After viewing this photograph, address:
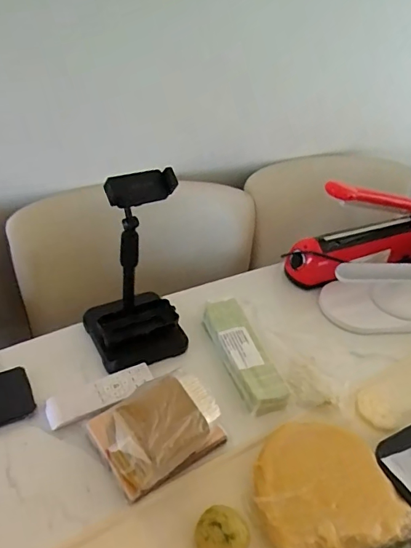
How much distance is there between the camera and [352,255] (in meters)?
0.802

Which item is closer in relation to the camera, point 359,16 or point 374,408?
point 374,408

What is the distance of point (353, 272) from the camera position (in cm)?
71.7

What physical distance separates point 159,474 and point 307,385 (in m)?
0.251

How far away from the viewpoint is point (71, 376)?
1.907 ft

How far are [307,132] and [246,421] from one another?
80.7 centimetres

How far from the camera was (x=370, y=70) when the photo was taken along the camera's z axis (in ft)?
3.517

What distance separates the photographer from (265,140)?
1157 mm

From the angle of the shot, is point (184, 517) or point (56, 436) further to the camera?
point (56, 436)

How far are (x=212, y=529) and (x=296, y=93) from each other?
88.0 centimetres

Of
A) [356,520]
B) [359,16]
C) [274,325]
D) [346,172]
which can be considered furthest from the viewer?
[346,172]

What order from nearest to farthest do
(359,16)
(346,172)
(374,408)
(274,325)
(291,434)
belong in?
(291,434) → (374,408) → (274,325) → (359,16) → (346,172)

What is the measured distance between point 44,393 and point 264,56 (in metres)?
0.704

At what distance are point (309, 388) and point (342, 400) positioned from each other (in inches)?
1.82

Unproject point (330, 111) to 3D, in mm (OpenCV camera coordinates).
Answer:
(306, -399, 1107)

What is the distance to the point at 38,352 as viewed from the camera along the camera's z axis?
0.609 metres

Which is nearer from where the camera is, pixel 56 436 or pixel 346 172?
pixel 56 436

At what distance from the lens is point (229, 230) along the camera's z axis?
862 millimetres

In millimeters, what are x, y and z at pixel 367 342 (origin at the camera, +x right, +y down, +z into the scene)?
(258, 110, 728)

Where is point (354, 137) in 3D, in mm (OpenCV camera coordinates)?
(403, -369, 1226)

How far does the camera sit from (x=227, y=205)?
2.768 feet

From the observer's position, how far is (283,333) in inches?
28.05

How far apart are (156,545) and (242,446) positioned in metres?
0.148
